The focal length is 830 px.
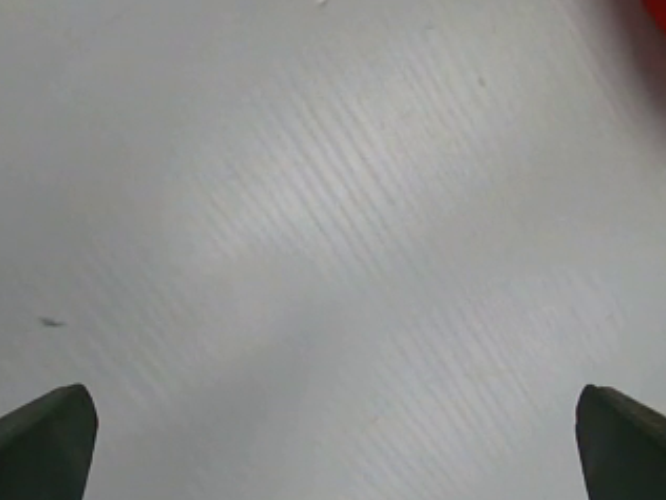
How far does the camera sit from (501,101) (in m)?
0.287

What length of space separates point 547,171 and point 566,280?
40mm

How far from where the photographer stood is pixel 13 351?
25.6 centimetres

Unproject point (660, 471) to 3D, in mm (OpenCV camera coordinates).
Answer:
(45, 30, 110)

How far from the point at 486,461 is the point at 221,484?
3.72 inches

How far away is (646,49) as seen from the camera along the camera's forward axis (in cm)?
29.8

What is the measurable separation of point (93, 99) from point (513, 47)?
0.462 feet

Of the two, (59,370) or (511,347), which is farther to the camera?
(511,347)

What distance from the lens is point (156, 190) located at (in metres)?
0.264

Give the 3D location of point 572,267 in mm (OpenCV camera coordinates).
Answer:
(86, 7, 295)

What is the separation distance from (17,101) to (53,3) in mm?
32

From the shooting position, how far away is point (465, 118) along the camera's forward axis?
0.285 m

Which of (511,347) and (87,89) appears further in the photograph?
(511,347)

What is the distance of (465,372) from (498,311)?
0.025 m

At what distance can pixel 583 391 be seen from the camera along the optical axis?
300 mm

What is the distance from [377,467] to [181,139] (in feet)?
0.421

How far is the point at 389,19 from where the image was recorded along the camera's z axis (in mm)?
278

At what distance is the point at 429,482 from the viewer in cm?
28.6

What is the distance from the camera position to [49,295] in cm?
25.8

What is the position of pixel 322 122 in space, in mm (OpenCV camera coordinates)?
(-3, -41, 274)
